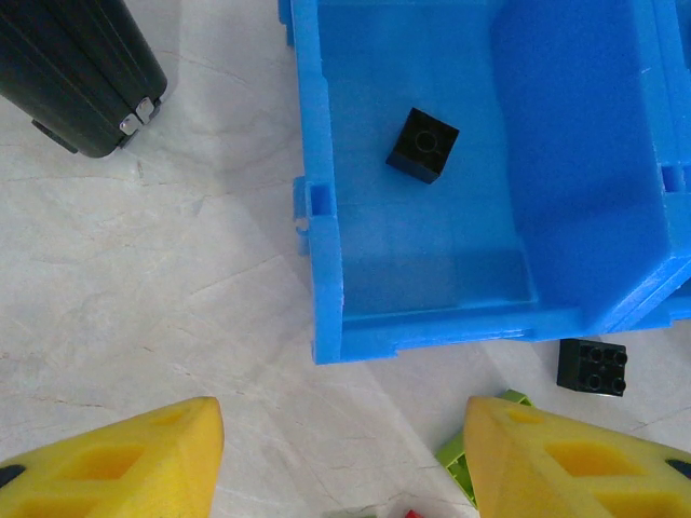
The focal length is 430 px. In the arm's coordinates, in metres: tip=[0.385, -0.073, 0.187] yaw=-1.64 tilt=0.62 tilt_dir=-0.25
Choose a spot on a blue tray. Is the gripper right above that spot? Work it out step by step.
Blue tray: pixel (324, 270)
Spot straight below the gripper: (305, 360)
Error right in the picture ≈ 0.000 m
Error up in the picture ≈ 0.040 m
Picture right, in the arm's axes = (cos(yaw), sin(yaw)) = (cos(-1.64), sin(-1.64)) = (-0.069, -0.998)
Picture up, in the arm's axes = (-sin(yaw), cos(yaw)) = (0.998, -0.069)
Move = error right × picture right + error up × picture up = 0.000 × (-0.069, -0.998) + 0.040 × (0.998, -0.069) = (0.040, -0.003) m
New position = tip + move = (0.385, -0.073) + (0.040, -0.003) = (0.425, -0.076) m
Length of the move = √(0.040² + (-0.003)²) = 0.040 m
Lined up (within 0.02 m)? 0.040 ≥ 0.02, so no
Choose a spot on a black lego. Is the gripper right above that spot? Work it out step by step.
Black lego: pixel (423, 146)
Spot straight below the gripper: (305, 360)
Error right in the picture ≈ 0.068 m
Error up in the picture ≈ 0.126 m
Picture right, in the arm's axes = (cos(yaw), sin(yaw)) = (cos(-1.64), sin(-1.64)) = (-0.069, -0.998)
Picture up, in the arm's axes = (-sin(yaw), cos(yaw)) = (0.998, -0.069)
Move = error right × picture right + error up × picture up = 0.068 × (-0.069, -0.998) + 0.126 × (0.998, -0.069) = (0.121, -0.077) m
New position = tip + move = (0.385, -0.073) + (0.121, -0.077) = (0.506, -0.150) m
Length of the move = √(0.121² + (-0.077)²) = 0.143 m
Lined up (within 0.02 m)? 0.143 ≥ 0.02, so no
